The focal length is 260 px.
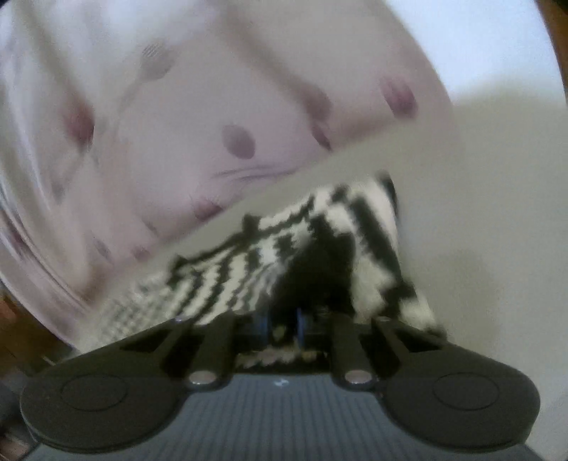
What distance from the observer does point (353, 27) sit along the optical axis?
32.2 centimetres

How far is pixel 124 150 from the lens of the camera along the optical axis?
0.454m

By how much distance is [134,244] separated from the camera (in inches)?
24.75

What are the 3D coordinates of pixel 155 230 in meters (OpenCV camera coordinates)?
(-0.295, -0.010, 0.578)

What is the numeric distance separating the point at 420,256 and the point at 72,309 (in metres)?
1.277

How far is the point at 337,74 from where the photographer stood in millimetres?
367

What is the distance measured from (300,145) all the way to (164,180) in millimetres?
286

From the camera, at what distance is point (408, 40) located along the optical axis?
12.96 inches

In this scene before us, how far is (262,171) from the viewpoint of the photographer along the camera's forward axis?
1.644ft

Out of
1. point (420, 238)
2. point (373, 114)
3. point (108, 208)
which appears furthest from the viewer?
point (108, 208)

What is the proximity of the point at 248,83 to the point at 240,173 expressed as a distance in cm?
17.6

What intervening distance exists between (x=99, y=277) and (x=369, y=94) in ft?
2.872

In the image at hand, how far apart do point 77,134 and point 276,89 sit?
41.0cm

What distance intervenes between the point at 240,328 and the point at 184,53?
48.3 centimetres

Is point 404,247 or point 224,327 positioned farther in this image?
point 404,247

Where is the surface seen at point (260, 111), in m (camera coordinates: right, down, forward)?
(-0.035, -0.219, 0.435)

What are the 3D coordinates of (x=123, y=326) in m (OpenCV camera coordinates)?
(-0.243, 0.142, 0.341)

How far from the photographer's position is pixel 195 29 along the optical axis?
343mm

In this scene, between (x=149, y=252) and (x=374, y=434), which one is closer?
(x=374, y=434)

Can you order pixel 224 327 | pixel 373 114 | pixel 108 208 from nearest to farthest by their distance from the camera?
1. pixel 224 327
2. pixel 373 114
3. pixel 108 208

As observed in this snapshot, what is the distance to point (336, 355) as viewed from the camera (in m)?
0.065

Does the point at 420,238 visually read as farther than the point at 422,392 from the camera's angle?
Yes

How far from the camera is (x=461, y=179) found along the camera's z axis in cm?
19.2
